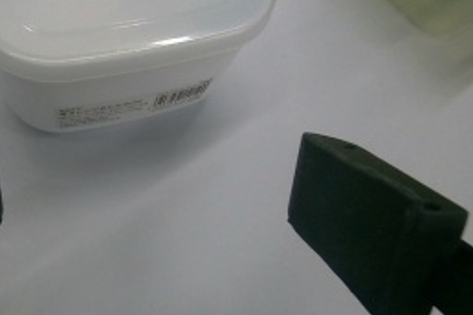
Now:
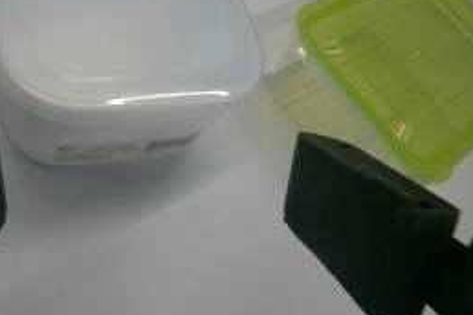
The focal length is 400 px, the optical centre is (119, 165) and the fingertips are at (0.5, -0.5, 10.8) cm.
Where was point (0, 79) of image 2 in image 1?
out of view
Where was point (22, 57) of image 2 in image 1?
[2, 19]
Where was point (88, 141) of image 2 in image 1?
[89, 102]
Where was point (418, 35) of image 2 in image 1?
out of view
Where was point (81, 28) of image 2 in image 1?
out of view
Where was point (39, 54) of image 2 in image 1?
[19, 13]
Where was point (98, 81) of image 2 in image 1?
[87, 33]
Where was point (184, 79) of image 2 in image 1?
[185, 17]
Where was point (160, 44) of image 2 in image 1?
out of view
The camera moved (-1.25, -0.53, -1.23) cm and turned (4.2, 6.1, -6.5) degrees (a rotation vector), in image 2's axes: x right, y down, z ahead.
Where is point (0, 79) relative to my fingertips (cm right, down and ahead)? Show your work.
In image 1: out of view, so can't triangulate
Estimated depth ≈ 14.2 cm
Right of the camera = (x - centre x) * depth / focal length = (0 - 119) * 14.2 / 400 = -4.2 cm
Down from the camera = (y - centre y) * depth / focal length = (79 - 165) * 14.2 / 400 = -3.1 cm
From the fingertips = (right, down, depth) - fingertips = (-4.2, -3.1, 14.2) - (0.5, -0.5, 10.8) = (-4.7, -2.6, 3.4) cm
Between the fingers? no
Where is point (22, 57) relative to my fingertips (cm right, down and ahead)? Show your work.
In image 1: (2, 19)
Lens distortion: small
Without the rotation = (2, 19) rotated by (-4.2, -6.1, 6.5) degrees = (-26, 32)
Parallax in x = -26 - 22 = -48 px
Pixels from centre = -26 - 119 = -145 px
Depth = (focal length * move right - pixels from centre * move ahead) / parallax = (400 * (-1.25) - (-145) * (-1.23)) / (-48) = (-500 - 178.35) / (-48) = -678.35 / (-48) = 14.1 cm
Right of the camera = (x - centre x) * depth / focal length = (22 - 119) * 14.1 / 400 = -3.4 cm
Down from the camera = (y - centre y) * depth / focal length = (57 - 165) * 14.1 / 400 = -3.8 cm
From the fingertips = (right, down, depth) - fingertips = (-3.4, -3.8, 14.1) - (0.5, -0.5, 10.8) = (-3.9, -3.3, 3.3) cm
Between the fingers? no
